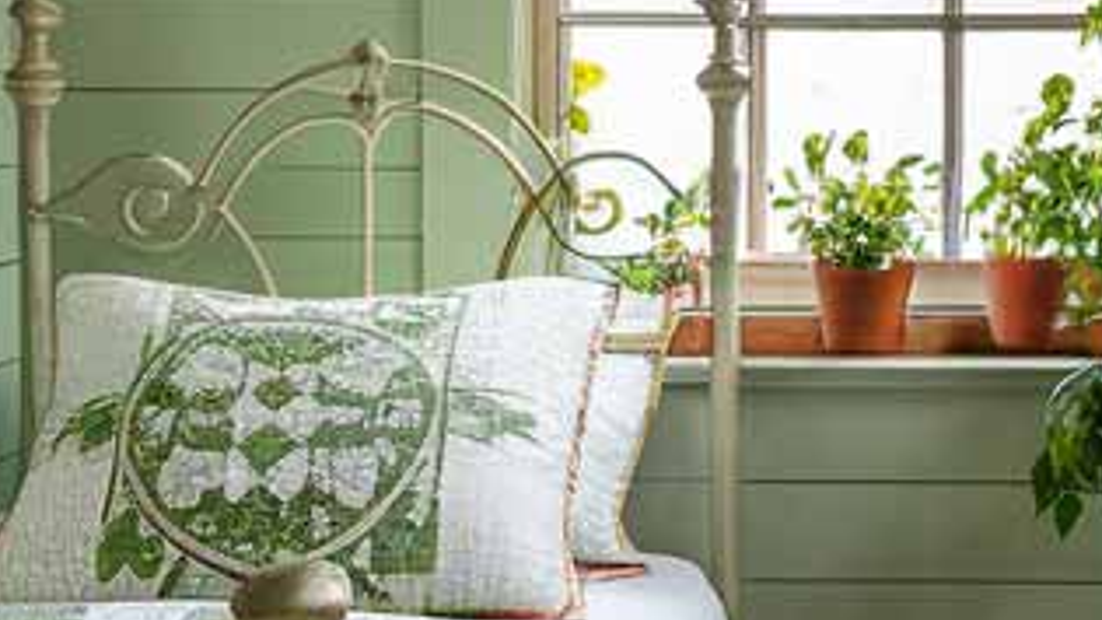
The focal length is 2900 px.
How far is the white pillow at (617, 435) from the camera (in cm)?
332.6
